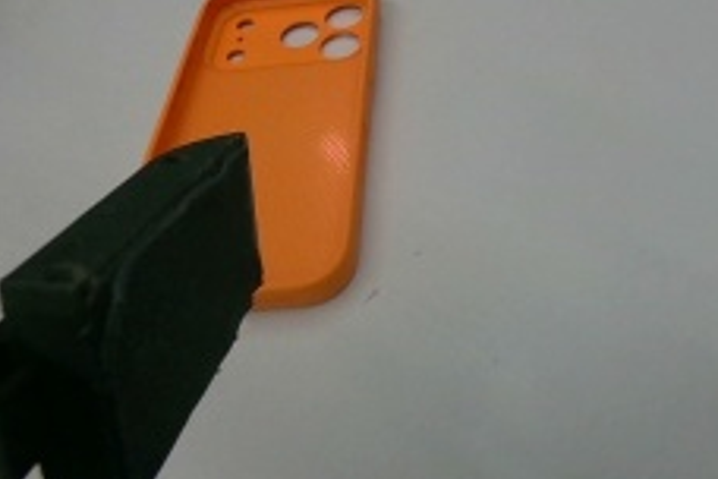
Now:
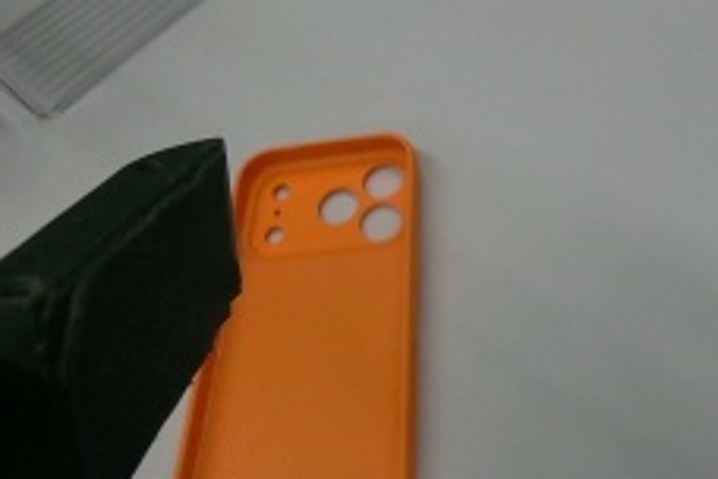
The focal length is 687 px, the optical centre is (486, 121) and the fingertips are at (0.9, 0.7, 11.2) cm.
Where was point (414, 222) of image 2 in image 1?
[371, 44]
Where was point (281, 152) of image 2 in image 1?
out of view
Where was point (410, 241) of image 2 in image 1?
[367, 57]
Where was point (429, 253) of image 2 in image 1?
[385, 68]
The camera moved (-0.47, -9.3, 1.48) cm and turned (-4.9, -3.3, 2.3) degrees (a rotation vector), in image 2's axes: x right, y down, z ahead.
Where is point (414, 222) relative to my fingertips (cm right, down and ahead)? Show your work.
In image 1: (371, 44)
Lens distortion: small
With the camera's turn undone = (371, 44) rotated by (4.9, 3.3, -2.3) degrees = (406, -11)
Disparity in y = -11 - 222 = -233 px
Pixels from centre = -11 - 121 = -132 px
Depth = (focal length * move down - pixels from centre * move ahead) / disparity = (687 * (-9.3) - (-132) * 1.48) / (-233) = (-6389.1 - (-195.36)) / (-233) = -6193.74 / (-233) = 26.6 cm
Right of the camera = (x - centre x) * depth / focal length = (414 - 486) * 26.6 / 687 = -2.8 cm
Down from the camera = (y - centre y) * depth / focal length = (222 - 121) * 26.6 / 687 = 3.9 cm
Offset = (right, down, depth) - fingertips = (-2.8, 3.9, 26.6) - (0.9, 0.7, 11.2) = (-3.7, 3.2, 15.4) cm
Between the fingers? no
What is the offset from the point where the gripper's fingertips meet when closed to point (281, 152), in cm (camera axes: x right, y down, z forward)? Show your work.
In image 1: out of view, so can't triangulate
Estimated depth: about 28.5 cm
Right of the camera = (x - centre x) * depth / focal length = (281 - 486) * 28.5 / 687 = -8.5 cm
Down from the camera = (y - centre y) * depth / focal length = (152 - 121) * 28.5 / 687 = 1.3 cm
Offset = (right, down, depth) - fingertips = (-8.5, 1.3, 28.5) - (0.9, 0.7, 11.2) = (-9.4, 0.6, 17.3) cm
Between the fingers? no
